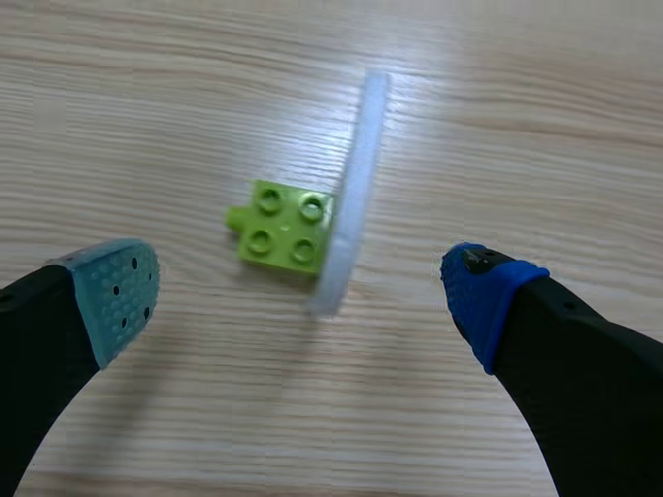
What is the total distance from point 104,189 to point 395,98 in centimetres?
13.9

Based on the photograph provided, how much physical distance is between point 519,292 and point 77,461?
0.17 metres

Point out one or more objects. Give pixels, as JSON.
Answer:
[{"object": "white card", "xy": [353, 176]}]

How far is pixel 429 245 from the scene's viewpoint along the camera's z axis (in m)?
0.19

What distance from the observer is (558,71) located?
209 mm

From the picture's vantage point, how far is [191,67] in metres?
0.19

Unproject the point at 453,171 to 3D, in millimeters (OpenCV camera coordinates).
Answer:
(55, -36, 193)

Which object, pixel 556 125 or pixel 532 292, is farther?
pixel 556 125

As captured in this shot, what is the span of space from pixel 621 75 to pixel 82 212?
10.78 inches

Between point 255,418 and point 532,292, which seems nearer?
point 532,292

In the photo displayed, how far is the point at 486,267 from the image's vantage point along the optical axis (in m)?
0.10

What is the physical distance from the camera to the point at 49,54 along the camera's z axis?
0.18m

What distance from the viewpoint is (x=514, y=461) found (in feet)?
0.57

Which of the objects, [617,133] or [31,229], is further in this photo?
[617,133]

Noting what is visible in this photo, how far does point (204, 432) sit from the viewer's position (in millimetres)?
163

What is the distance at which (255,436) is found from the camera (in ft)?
0.54

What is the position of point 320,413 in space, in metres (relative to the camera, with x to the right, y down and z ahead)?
(-0.007, 0.070, 0.169)

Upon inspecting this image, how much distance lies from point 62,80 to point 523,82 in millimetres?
220
